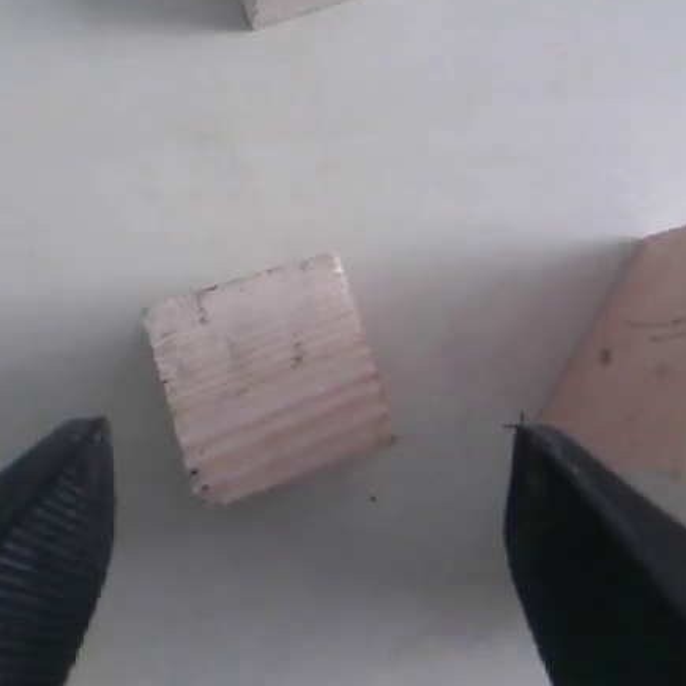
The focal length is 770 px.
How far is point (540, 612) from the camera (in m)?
0.11
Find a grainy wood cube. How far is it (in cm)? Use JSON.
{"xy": [275, 395], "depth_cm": 18.6}
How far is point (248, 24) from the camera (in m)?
0.25
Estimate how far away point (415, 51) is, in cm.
25.4
